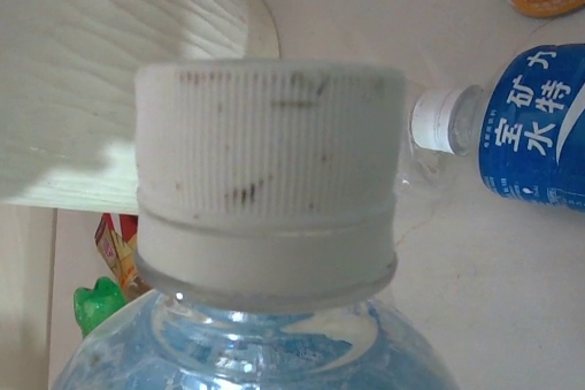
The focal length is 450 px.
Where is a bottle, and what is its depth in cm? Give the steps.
Pixel: (538, 130)
Edge pixels: (513, 60), (513, 198)
Span in pixels = 198 - 60 = 138 px
Actual span: about 5.5 cm
Depth = focal length * actual span / span in pixels = 450 * 5.5 / 138 = 17.9 cm
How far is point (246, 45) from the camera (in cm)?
32.9
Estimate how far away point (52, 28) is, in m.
0.227
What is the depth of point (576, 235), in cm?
20.6
